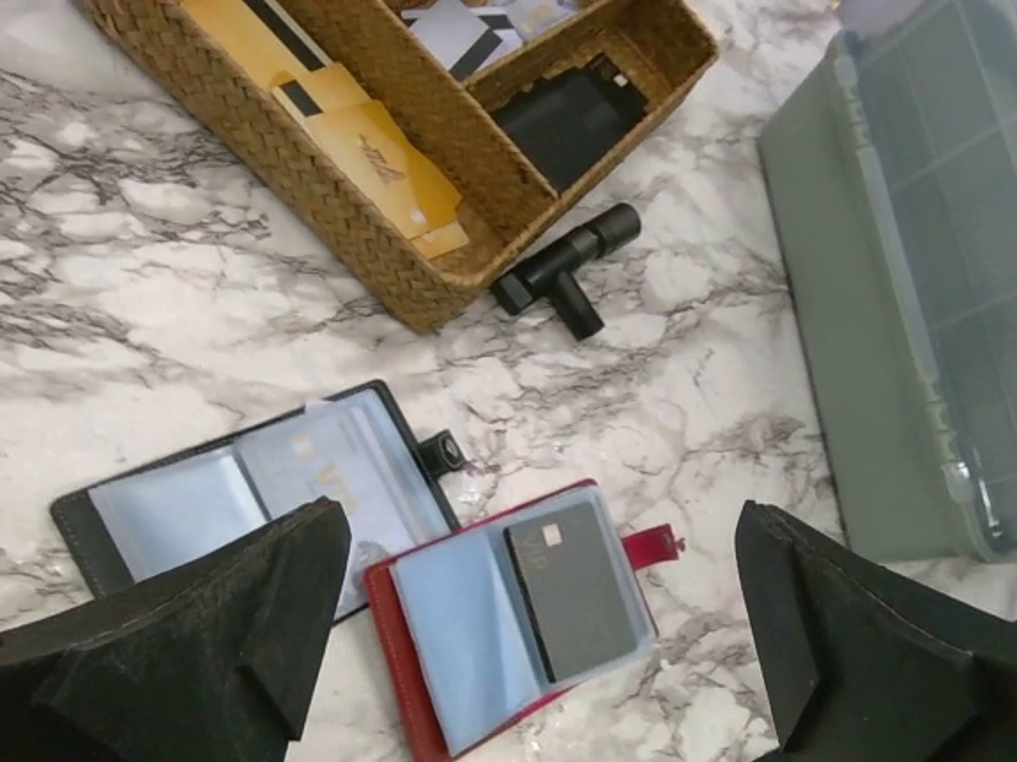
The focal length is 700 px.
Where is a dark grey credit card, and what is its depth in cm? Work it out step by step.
Position in the image: (563, 561)
Edges: (550, 516), (596, 666)
Apparent size = sqrt((596 - 550)^2 + (666 - 516)^2) = 157 px
True size: about 8.4 cm
Depth = focal length * true size / apparent size = 700 * 8.4 / 157 = 37.5 cm
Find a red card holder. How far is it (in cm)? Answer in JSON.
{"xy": [655, 547], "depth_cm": 40.0}
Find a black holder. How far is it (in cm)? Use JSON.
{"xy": [543, 274], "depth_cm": 42.7}
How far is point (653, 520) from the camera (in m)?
0.446
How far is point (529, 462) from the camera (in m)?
0.411
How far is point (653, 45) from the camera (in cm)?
56.5
